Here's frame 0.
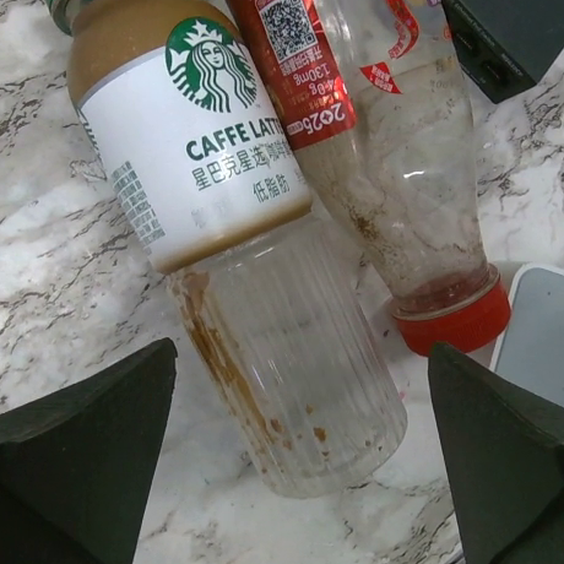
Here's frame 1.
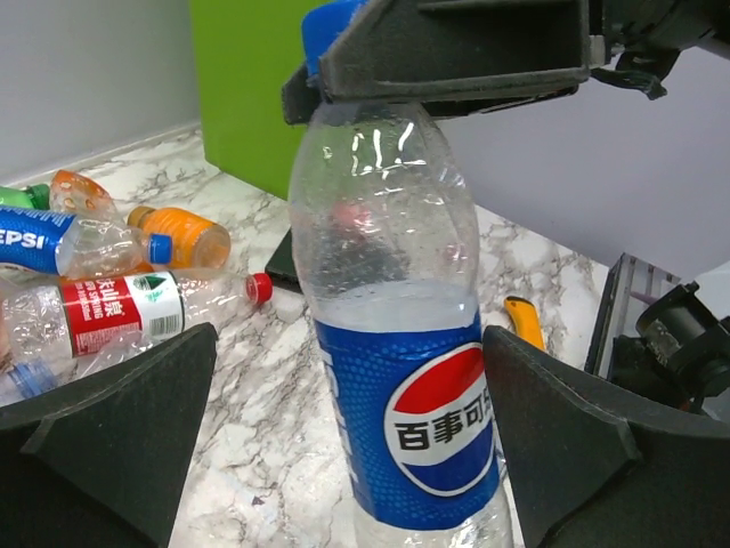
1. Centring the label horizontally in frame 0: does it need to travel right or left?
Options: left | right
right
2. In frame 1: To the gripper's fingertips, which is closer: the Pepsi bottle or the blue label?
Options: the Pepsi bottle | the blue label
the Pepsi bottle
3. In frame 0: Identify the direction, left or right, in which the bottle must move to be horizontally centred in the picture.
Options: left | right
right
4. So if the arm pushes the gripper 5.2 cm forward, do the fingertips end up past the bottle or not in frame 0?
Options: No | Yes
Yes
